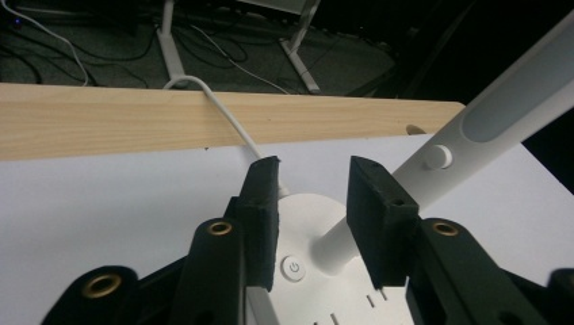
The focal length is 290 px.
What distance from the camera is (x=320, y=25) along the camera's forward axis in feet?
6.996

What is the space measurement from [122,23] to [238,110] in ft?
4.488

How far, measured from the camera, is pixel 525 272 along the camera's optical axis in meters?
0.321

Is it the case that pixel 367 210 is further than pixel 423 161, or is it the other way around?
pixel 423 161

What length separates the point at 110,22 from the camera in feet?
4.414

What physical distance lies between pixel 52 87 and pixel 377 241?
1.008ft

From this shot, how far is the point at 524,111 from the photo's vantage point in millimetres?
94

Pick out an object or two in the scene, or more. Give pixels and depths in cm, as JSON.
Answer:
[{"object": "power button", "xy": [293, 267], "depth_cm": 18.1}, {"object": "stem", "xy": [335, 247], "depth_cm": 17.4}]

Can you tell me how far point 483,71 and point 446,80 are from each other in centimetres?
15.3

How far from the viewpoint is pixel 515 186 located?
1.417ft

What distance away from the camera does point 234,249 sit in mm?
63

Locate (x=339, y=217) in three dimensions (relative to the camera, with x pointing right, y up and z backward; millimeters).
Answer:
(39, -42, -224)

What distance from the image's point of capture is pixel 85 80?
112.3 centimetres

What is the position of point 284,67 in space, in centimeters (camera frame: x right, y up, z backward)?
(-1.3, 55.5, -170.4)

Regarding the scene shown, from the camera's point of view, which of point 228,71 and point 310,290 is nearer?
point 310,290

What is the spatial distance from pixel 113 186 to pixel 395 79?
149.2 centimetres

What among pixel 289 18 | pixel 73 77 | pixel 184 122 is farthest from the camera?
pixel 289 18

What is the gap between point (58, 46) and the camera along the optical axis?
117.1cm
